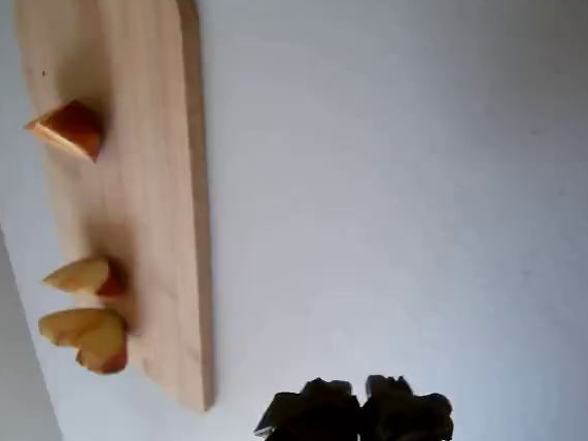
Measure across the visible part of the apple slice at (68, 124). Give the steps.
Real size ~ 2.6 cm
Endpoints: (57, 147), (80, 103)
Size in the image = sqrt((80 - 57)**2 + (147 - 103)**2) = 50 px
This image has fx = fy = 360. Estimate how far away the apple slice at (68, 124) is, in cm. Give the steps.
Depth = focal length * real size / size in the image = 360 * 2.6 / 50 = 18.7 cm
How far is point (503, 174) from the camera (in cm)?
10.4
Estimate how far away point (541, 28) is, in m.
0.088
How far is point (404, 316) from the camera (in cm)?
13.8
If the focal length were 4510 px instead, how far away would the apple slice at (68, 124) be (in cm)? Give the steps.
Depth = focal length * real size / size in the image = 4510 * 2.6 / 50 = 234.5 cm
